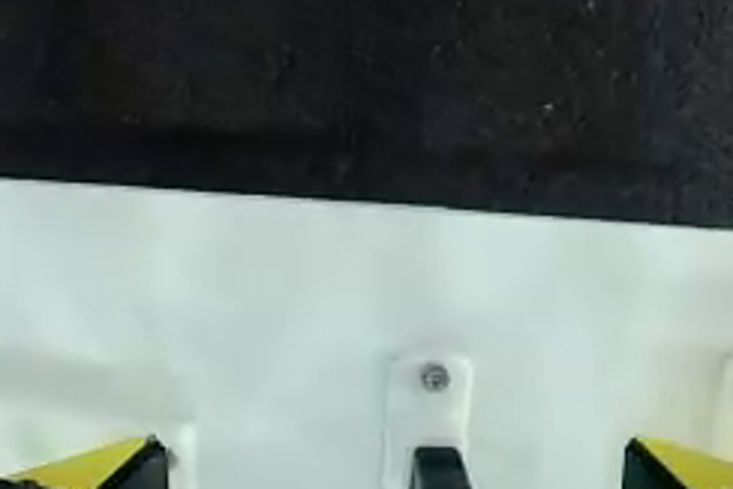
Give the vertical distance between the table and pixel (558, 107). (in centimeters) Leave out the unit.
0.0
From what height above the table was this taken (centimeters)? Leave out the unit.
12.1
